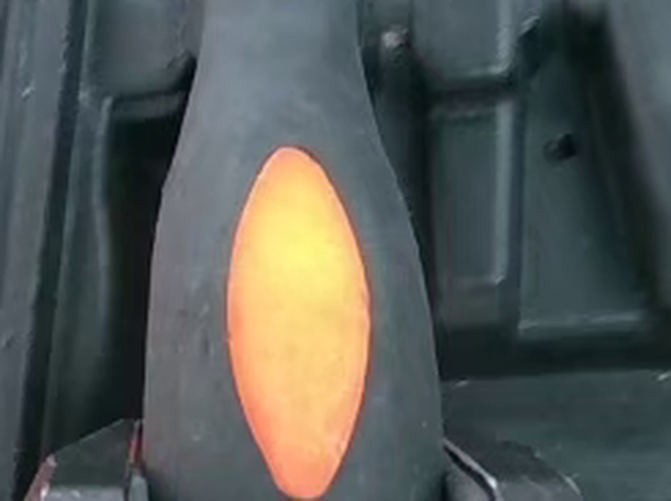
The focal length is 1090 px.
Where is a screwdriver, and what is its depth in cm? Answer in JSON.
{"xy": [288, 368], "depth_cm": 8.4}
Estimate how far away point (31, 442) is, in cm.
12.3
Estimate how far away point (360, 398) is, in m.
0.083
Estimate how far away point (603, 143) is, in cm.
12.7
